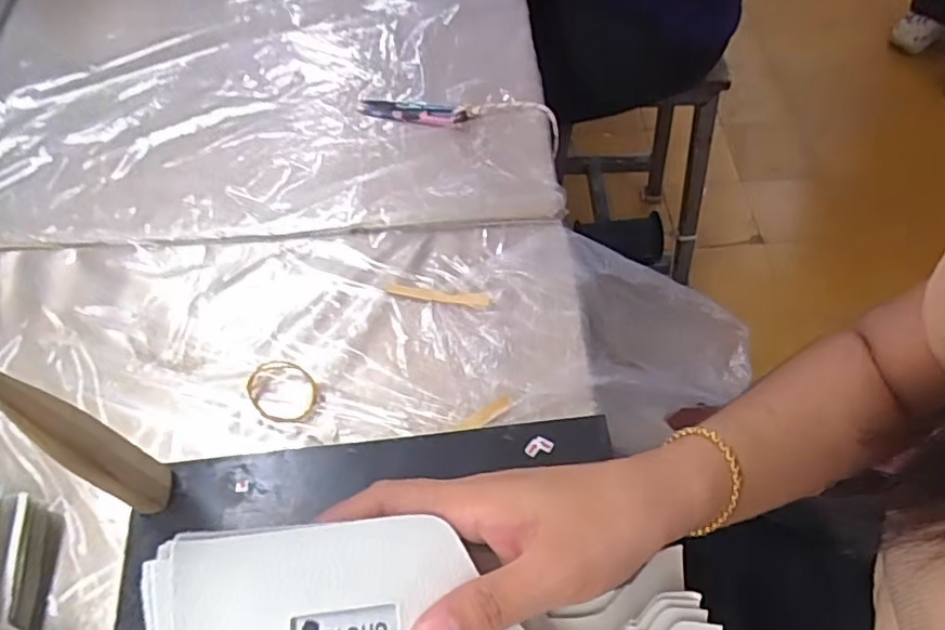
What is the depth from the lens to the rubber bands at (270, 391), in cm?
45.0
